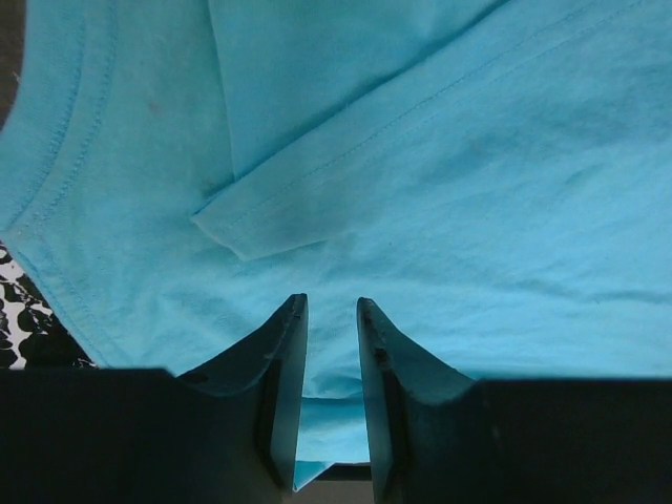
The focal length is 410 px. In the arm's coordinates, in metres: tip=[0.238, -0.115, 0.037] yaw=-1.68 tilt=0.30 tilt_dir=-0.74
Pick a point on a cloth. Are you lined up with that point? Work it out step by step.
Cloth: pixel (456, 163)
Spot straight below the gripper: (321, 261)
Offset right in the picture ≈ 0.050 m
Offset up in the picture ≈ 0.043 m
Picture right, in the arm's axes = (cos(yaw), sin(yaw)) = (cos(-1.68), sin(-1.68)) = (-0.109, -0.994)
Picture up, in the arm's axes = (-sin(yaw), cos(yaw)) = (0.994, -0.109)
Move = offset right * picture right + offset up * picture up = 0.050 * (-0.109, -0.994) + 0.043 * (0.994, -0.109) = (0.037, -0.054) m
Goal = tip + move = (0.238, -0.115) + (0.037, -0.054) = (0.275, -0.169) m
Distance to move = sqrt(0.037^2 + (-0.054)^2) = 0.065 m
Lined up (within 0.02 m)? 0.065 >= 0.02, so no
